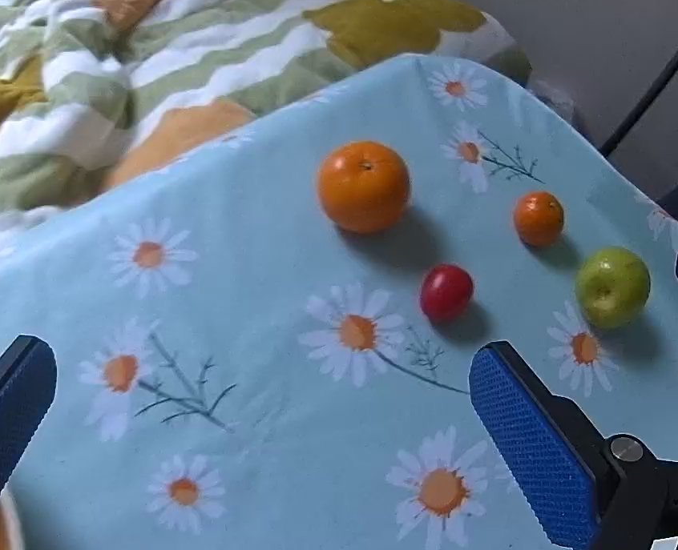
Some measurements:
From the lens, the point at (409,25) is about 22 in away.
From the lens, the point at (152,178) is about 12 in away.
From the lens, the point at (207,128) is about 20 in away.
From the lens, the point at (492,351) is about 4 in away.
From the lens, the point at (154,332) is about 10 in away.
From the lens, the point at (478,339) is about 11 in away.
